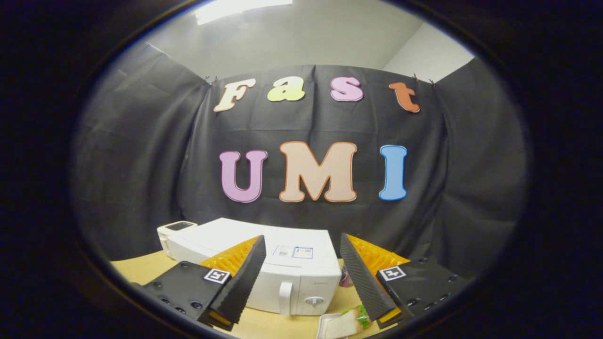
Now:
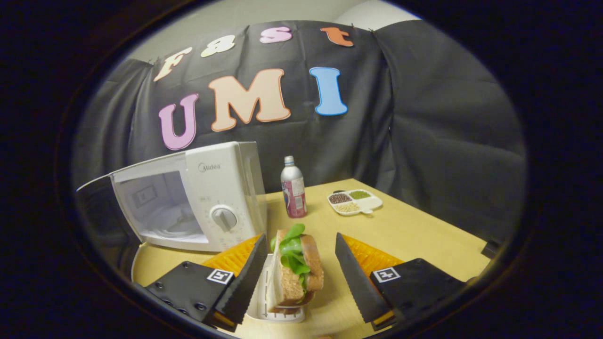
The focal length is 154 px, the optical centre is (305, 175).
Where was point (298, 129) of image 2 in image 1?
[360, 211]
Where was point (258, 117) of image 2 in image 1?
[326, 195]
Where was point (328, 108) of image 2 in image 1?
[390, 193]
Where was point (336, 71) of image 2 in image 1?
[404, 150]
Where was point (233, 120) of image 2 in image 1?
[302, 194]
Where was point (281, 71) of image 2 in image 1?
[353, 147]
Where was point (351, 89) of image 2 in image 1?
[413, 170]
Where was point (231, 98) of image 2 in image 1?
[302, 170]
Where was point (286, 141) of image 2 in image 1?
[346, 220]
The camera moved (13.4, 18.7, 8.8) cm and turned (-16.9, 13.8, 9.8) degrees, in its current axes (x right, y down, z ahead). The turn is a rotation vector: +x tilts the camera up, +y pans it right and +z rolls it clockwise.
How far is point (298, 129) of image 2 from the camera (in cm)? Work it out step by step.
In image 1: (360, 211)
Lens distortion: too large to triangulate
Estimated depth ≈ 67.4 cm
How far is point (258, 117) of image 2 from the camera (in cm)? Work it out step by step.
In image 1: (326, 195)
Lens distortion: too large to triangulate
Estimated depth ≈ 61.9 cm
